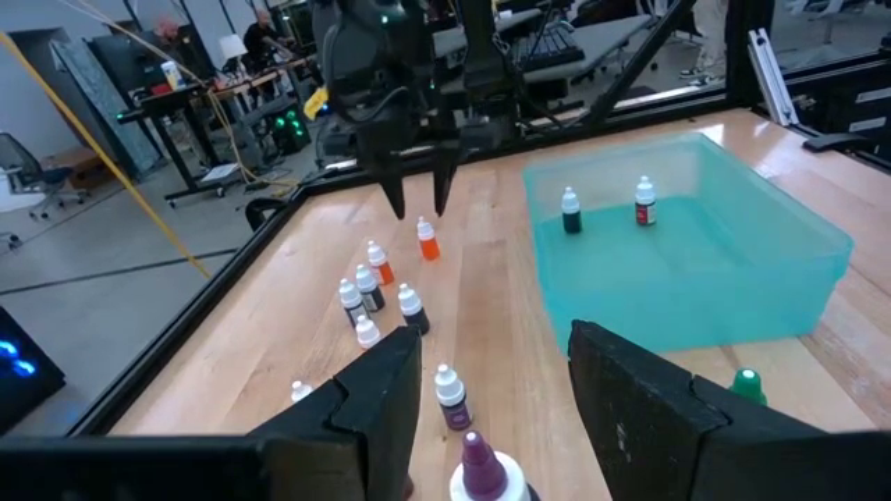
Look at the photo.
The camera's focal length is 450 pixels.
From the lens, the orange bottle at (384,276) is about 48.3 cm away.
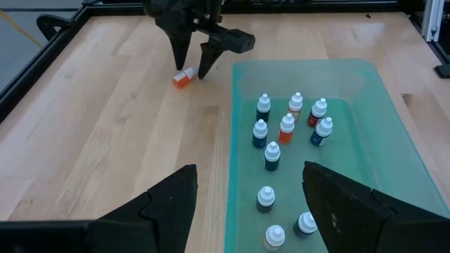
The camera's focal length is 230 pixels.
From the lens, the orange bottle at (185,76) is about 38.7 cm away.
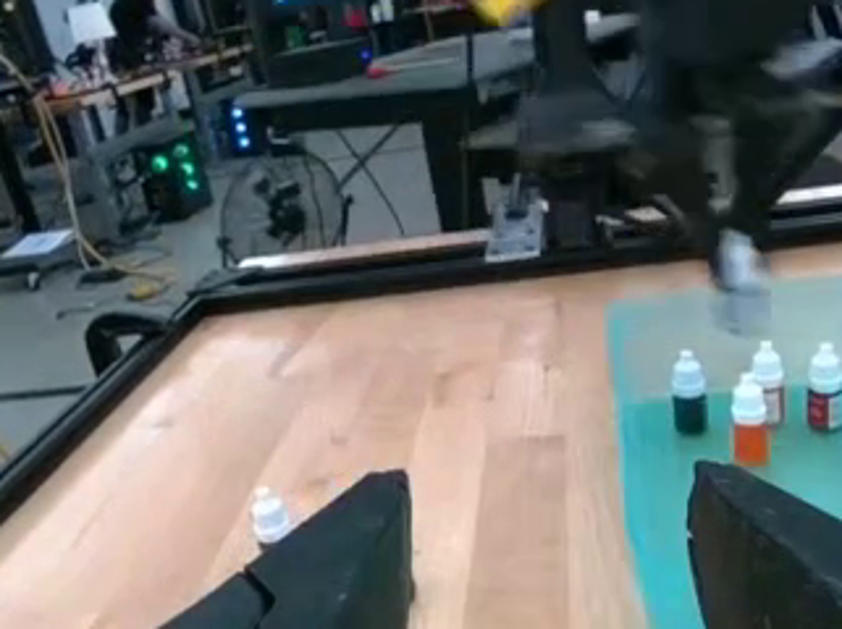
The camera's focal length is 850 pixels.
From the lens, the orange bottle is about 44.0 cm away.
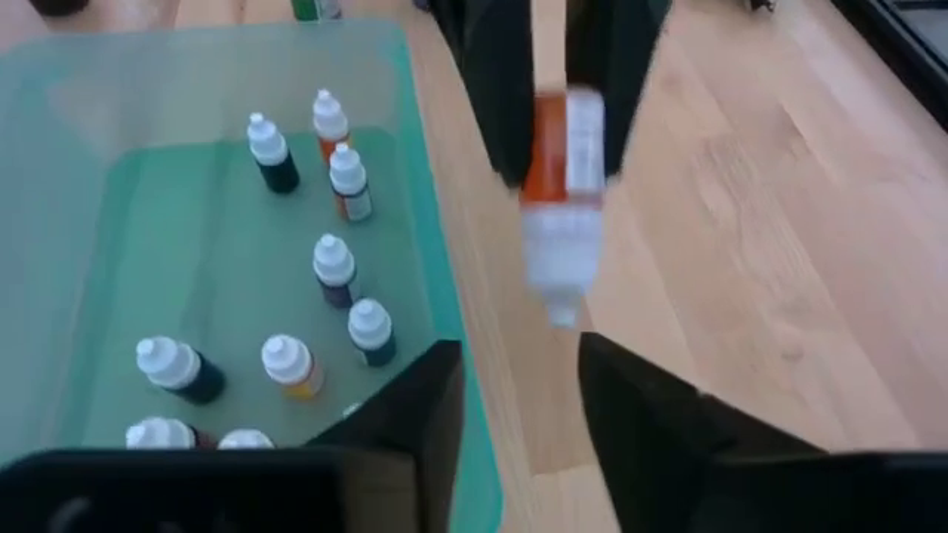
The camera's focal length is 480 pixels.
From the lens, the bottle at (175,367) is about 18.3 cm away.
